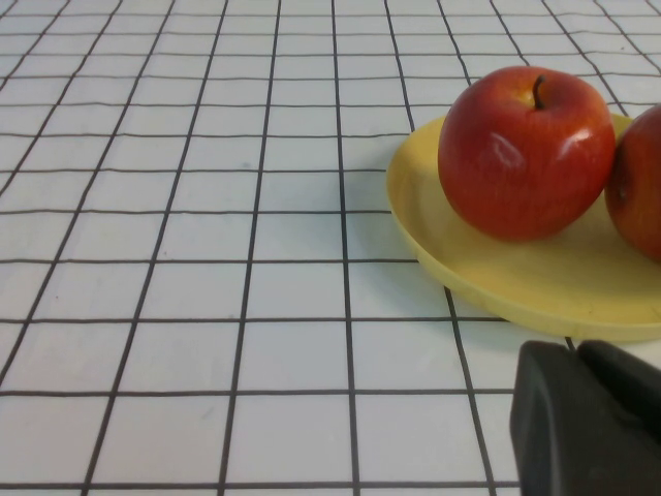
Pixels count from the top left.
From the image, the width of the apple is estimated at 7.5 centimeters.
Going straight from the apple at pixel (x=526, y=150) to the yellow plate at pixel (x=496, y=273) covers 6.3 centimeters.
The z-distance from the camera to the yellow plate is 30.0 centimeters.
The z-distance from the camera to the apple is 26.6 centimeters.
